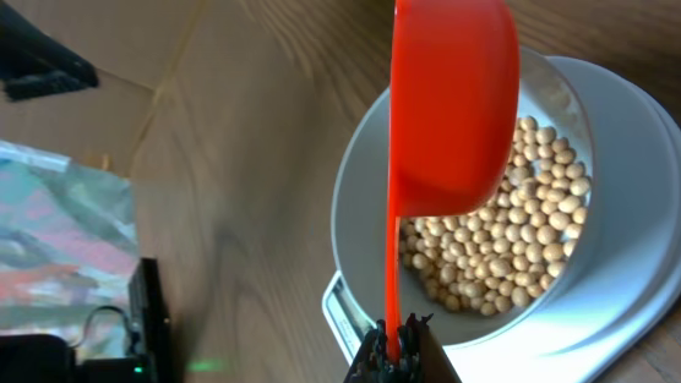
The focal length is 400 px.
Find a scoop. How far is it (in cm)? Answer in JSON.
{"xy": [456, 55], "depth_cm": 8.8}
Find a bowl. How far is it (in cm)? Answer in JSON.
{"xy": [548, 102], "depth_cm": 16.4}
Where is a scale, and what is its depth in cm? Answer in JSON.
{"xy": [572, 337], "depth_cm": 15.7}
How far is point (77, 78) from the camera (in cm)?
24.9
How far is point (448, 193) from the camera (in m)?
0.096
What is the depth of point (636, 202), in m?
0.148
